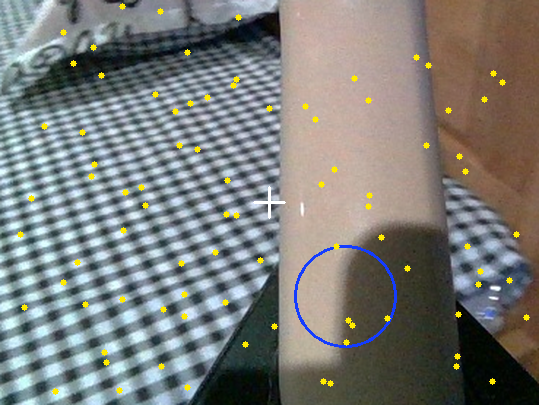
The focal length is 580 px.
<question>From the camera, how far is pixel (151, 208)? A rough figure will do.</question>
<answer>approx. 57 cm</answer>
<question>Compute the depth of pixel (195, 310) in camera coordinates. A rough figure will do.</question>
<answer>approx. 47 cm</answer>
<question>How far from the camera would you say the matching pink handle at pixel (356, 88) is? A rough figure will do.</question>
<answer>approx. 8 cm</answer>
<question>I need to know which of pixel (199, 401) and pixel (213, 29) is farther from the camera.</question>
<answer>pixel (213, 29)</answer>
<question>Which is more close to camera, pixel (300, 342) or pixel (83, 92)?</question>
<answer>pixel (300, 342)</answer>
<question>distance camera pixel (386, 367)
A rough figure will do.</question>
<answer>approx. 7 cm</answer>
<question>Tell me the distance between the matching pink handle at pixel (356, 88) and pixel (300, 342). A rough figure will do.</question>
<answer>approx. 3 cm</answer>
